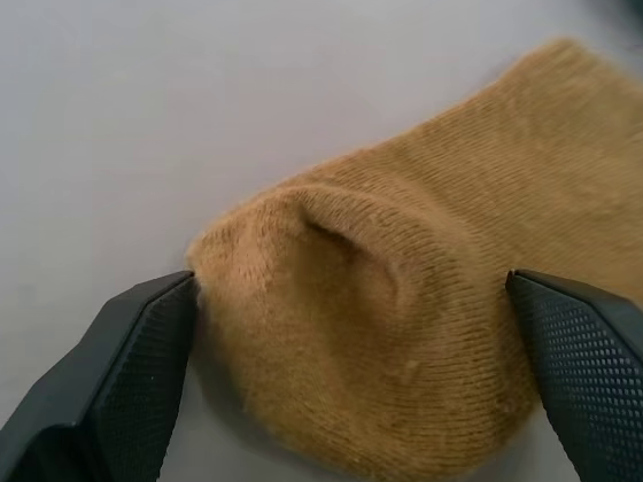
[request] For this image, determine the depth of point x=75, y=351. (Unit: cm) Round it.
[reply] 6 cm.
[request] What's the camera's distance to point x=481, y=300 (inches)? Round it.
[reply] 4 in.
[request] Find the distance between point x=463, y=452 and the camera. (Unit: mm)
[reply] 81 mm.
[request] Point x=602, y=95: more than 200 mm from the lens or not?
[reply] Nope.
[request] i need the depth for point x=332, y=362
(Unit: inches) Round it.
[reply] 3 in.
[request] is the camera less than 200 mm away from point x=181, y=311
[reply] Yep.
